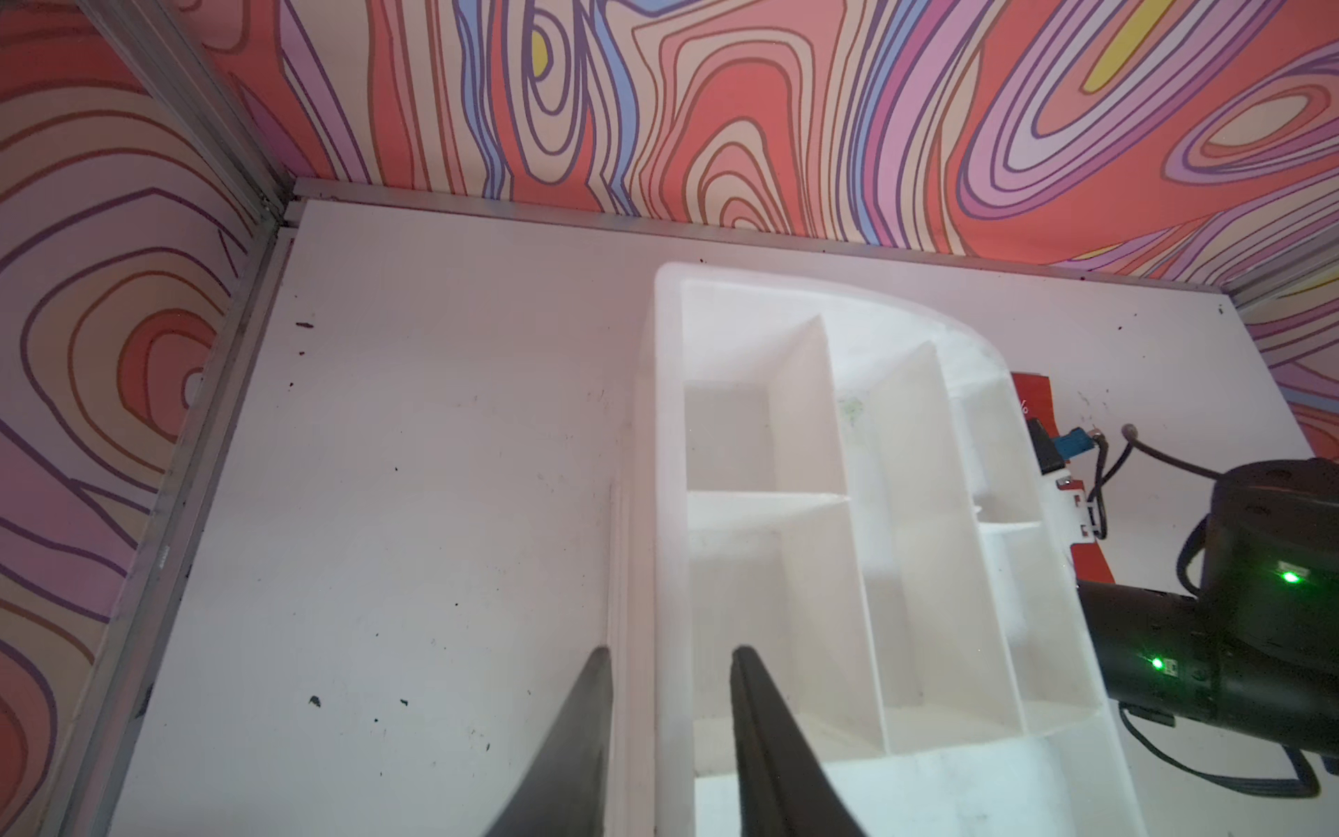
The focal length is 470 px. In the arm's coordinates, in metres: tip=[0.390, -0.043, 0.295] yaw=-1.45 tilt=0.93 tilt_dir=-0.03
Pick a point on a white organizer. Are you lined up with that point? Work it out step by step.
White organizer: pixel (848, 530)
Going straight down, the gripper lands at: (668, 675)
Offset right in the image ≈ 0.065 m
Offset up in the image ≈ 0.037 m
Image right, in the arm's axes = (cos(yaw), sin(yaw)) = (cos(-1.45), sin(-1.45)) = (0.121, -0.993)
Image up, in the arm's axes = (-sin(yaw), cos(yaw)) = (0.993, 0.121)
Move = offset right · image right + offset up · image up = 0.065 · (0.121, -0.993) + 0.037 · (0.993, 0.121) = (0.045, -0.060) m
Target = tip + move = (0.390, -0.043) + (0.045, -0.060) = (0.435, -0.103) m
Distance to move = √(0.045² + (-0.060)²) = 0.075 m
Lined up (within 0.02 m)? 0.075 ≥ 0.02, so no
